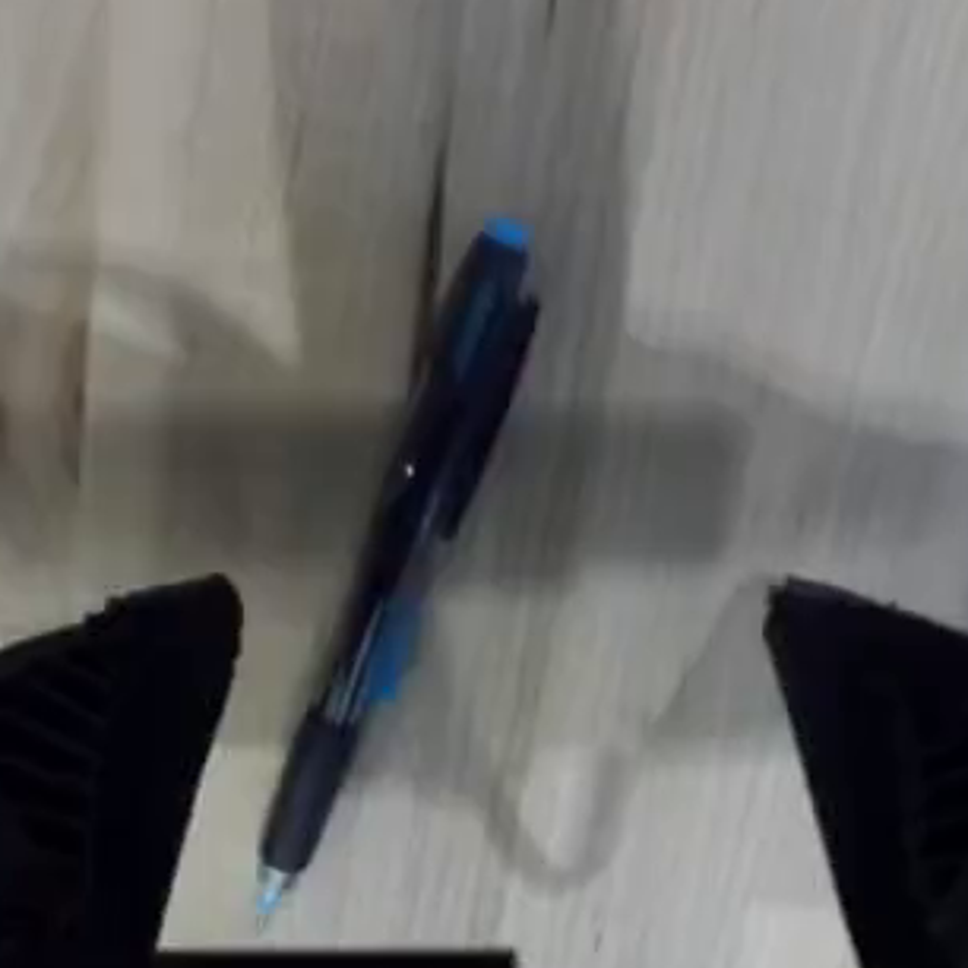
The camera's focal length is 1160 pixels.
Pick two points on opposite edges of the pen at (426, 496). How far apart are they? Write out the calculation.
Real size ≈ 13.1 cm
Endpoints: (299, 874), (517, 227)
Size in the image = √((517 − 299)² + (874 − 227)²) = 683 px
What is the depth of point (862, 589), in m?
0.220
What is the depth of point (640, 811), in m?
0.233
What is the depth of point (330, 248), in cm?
19.9
